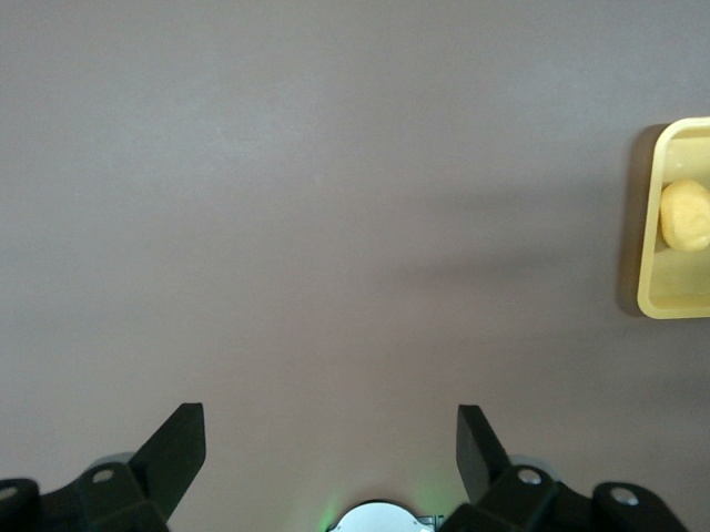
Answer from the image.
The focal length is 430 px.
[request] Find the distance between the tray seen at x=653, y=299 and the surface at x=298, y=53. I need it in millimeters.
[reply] ~576 millimeters
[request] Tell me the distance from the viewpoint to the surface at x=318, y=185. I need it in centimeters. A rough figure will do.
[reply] ~57 centimeters
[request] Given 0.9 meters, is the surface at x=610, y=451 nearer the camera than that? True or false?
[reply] true
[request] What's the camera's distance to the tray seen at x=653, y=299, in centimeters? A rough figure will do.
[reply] ~59 centimeters
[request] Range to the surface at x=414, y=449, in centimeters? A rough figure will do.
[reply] ~66 centimeters
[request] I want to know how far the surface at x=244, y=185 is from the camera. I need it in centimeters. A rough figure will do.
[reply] ~57 centimeters
